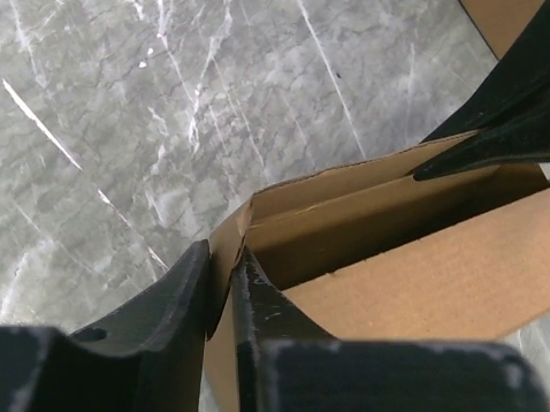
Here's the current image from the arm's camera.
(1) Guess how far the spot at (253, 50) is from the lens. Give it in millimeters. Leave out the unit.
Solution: 294
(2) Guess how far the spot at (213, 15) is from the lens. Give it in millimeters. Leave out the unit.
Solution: 288
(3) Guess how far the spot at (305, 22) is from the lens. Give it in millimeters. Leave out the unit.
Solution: 317
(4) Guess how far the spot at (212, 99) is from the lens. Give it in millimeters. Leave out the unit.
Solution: 272
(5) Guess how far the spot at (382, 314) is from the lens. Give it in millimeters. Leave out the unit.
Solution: 157
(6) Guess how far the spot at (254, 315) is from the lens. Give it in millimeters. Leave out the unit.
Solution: 86
